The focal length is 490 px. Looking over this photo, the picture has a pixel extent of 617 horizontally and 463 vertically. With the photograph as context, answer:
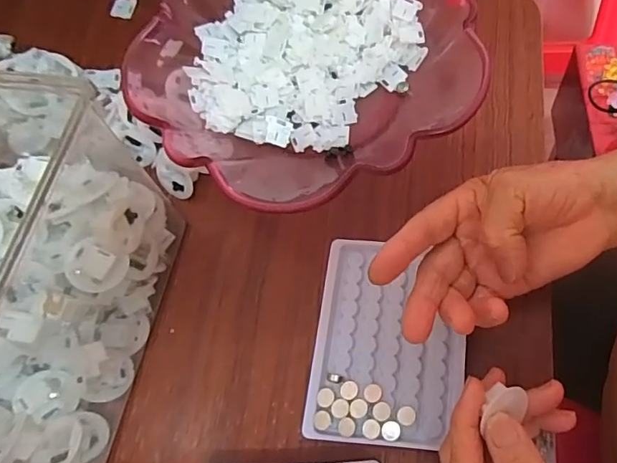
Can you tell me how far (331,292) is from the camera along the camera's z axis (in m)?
0.347

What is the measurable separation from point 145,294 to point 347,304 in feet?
0.445

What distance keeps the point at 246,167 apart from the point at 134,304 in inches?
4.68

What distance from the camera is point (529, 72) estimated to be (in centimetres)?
38.1

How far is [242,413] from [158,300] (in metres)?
0.097

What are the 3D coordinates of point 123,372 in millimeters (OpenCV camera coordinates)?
(-113, 89, 354)

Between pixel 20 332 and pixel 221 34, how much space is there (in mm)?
255

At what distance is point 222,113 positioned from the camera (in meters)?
0.392

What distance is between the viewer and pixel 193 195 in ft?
1.338

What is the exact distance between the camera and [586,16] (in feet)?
3.759

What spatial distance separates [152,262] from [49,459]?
0.401 ft

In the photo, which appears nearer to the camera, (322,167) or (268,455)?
(268,455)

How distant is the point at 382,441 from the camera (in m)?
0.303

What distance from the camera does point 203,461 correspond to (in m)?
0.345

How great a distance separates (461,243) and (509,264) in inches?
1.30

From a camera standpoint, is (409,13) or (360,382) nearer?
(360,382)

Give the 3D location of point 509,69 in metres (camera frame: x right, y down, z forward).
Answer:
(0.170, -0.138, 0.385)

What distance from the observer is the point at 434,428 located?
0.976 ft

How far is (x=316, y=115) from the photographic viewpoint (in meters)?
0.389

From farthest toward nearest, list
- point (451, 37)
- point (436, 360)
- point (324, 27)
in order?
point (324, 27), point (451, 37), point (436, 360)

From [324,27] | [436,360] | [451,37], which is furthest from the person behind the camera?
[324,27]

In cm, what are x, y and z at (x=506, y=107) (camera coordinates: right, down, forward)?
(15.9, -10.1, 37.0)

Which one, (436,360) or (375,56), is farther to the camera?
(375,56)
